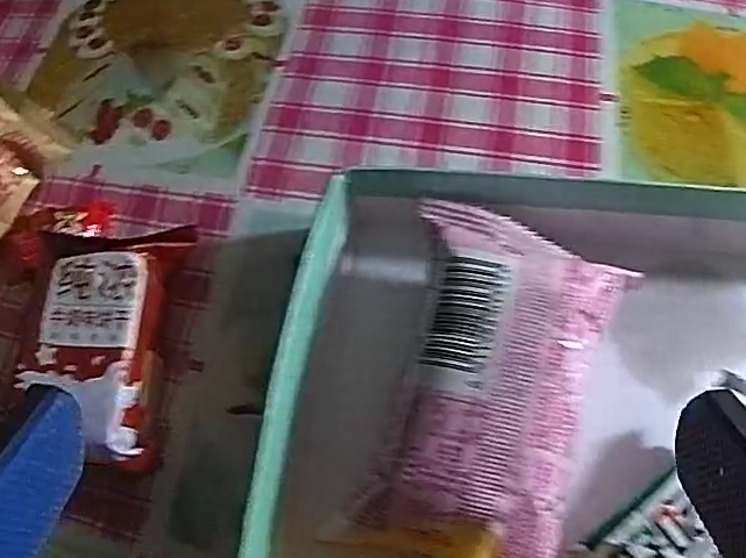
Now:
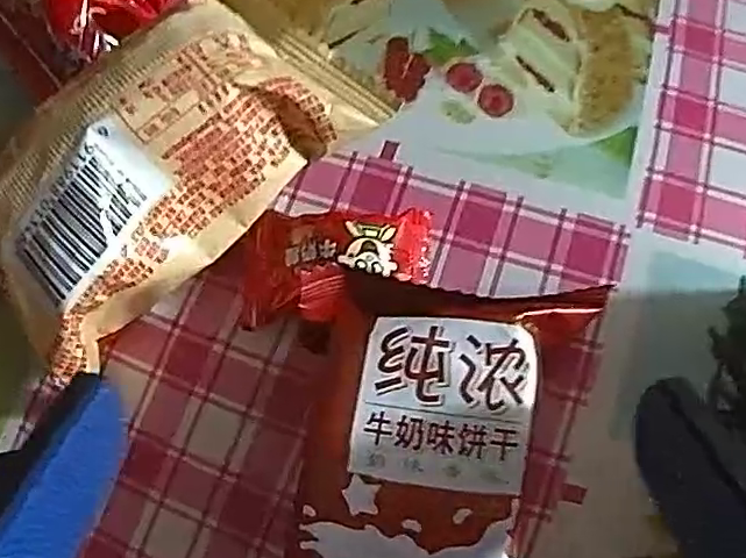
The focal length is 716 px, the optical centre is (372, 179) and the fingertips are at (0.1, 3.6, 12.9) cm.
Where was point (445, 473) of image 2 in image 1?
[90, 338]
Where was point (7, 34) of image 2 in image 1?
out of view
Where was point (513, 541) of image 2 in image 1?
[126, 375]
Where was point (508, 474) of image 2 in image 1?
[122, 336]
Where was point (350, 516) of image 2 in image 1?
[40, 366]
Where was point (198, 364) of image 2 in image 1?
out of view
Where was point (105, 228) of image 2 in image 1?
out of view
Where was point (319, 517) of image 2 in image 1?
[25, 369]
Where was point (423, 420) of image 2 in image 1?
[80, 309]
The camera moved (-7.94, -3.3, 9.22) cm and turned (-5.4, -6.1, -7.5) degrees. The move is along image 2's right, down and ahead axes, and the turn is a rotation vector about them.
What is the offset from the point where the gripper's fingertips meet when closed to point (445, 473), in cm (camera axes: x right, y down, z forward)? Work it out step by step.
Match in image 1: (90, 338)
Lens distortion: too large to triangulate
Depth ~ 11.7 cm
Right of the camera ~ 1.3 cm
Down from the camera ~ 5.1 cm
From the fingertips = (right, down, depth) - fingertips = (1.3, 5.1, 11.7) - (0.1, 3.6, 12.9) = (1.2, 1.5, -1.2) cm
Would closing now pinch that exact spot? maybe
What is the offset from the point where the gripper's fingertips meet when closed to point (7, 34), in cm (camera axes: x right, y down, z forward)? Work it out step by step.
Match in image 1: out of view, so can't triangulate
Depth ~ 20.1 cm
Right of the camera ~ -11.5 cm
Down from the camera ~ -4.6 cm
From the fingertips = (right, down, depth) - fingertips = (-11.5, -4.6, 20.1) - (0.1, 3.6, 12.9) = (-11.6, -8.2, 7.2) cm
Would closing now pinch that exact spot? no
